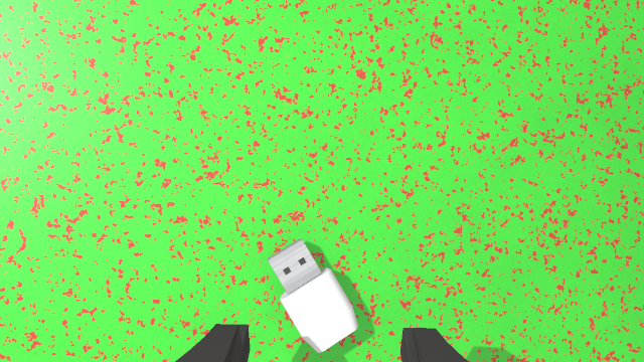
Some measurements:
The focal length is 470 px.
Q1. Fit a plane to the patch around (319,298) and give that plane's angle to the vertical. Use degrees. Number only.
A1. 90

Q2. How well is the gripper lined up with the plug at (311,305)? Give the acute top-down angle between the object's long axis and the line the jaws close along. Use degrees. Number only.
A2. 58

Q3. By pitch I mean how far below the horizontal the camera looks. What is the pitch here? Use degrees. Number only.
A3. 81

